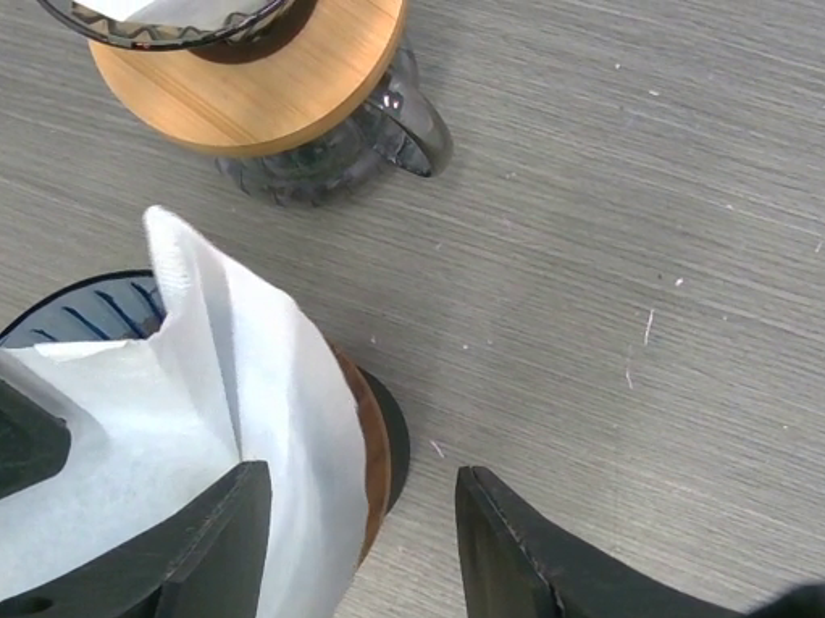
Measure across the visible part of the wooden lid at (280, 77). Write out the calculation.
Actual span ≈ 9.8 cm
Edges: (127, 109), (393, 54)
Span in pixels = sqrt((393 - 127)^2 + (109 - 54)^2) = 272 px
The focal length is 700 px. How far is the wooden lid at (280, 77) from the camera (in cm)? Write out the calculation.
Depth = focal length * actual span / span in pixels = 700 * 9.8 / 272 = 25.2 cm
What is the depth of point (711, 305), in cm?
32.2
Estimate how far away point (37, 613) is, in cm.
7.1
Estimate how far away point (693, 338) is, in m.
0.323
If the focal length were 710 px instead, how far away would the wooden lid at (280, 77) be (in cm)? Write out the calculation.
Depth = focal length * actual span / span in pixels = 710 * 9.8 / 272 = 25.6 cm
